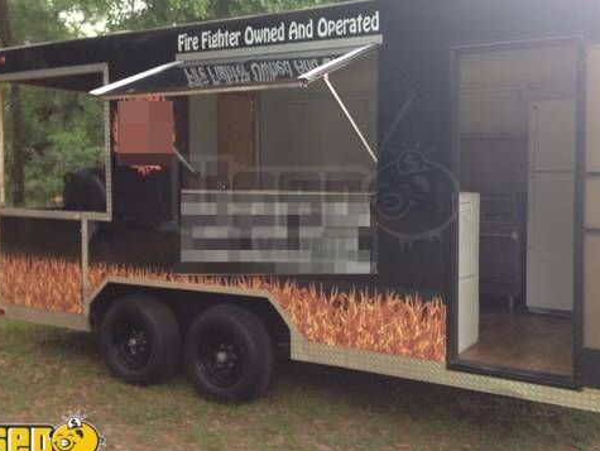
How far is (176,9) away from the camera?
10277mm

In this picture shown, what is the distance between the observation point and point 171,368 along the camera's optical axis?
5.43 meters

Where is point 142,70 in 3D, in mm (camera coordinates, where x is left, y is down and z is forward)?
(1197, -1179, 5414)

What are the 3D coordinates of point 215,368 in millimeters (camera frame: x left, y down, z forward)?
(609, 1028, 5198)

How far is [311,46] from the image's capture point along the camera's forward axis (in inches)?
182

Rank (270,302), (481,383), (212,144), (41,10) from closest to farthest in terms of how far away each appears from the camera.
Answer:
(481,383) < (270,302) < (212,144) < (41,10)

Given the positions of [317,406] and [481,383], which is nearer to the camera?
[481,383]

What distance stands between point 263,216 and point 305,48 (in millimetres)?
1181

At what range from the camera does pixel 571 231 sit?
5477 millimetres

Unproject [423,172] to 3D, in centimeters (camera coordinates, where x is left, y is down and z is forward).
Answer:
(-75, -32, 428)

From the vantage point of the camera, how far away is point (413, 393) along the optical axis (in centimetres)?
529

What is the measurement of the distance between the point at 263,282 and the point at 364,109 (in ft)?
7.78

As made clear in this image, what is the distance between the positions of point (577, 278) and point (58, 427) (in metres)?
3.36

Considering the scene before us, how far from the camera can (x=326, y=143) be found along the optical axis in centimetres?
687

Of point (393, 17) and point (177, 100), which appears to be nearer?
point (393, 17)

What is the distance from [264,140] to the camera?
6770 mm

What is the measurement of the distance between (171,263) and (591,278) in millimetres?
2945

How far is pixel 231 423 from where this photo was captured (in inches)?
188

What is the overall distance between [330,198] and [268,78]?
2.94ft

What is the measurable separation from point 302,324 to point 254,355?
1.43ft

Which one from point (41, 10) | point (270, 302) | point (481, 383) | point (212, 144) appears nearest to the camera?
point (481, 383)

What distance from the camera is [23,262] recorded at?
6235 millimetres

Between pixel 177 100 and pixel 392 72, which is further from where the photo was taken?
pixel 177 100
